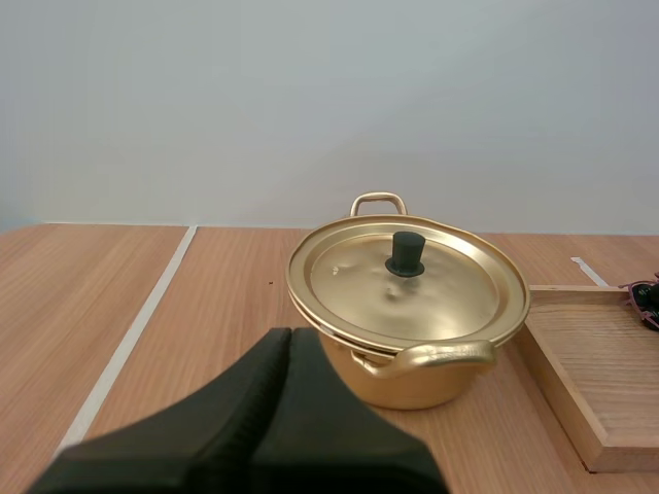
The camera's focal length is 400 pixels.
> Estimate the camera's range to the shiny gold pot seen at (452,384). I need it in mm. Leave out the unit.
248
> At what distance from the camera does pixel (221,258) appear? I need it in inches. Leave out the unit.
16.9
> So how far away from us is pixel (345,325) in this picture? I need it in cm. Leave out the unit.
23.6
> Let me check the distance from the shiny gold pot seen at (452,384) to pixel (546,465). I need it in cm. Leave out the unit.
7.2
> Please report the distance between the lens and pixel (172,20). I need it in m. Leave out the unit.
0.378
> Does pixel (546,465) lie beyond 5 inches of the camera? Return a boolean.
true
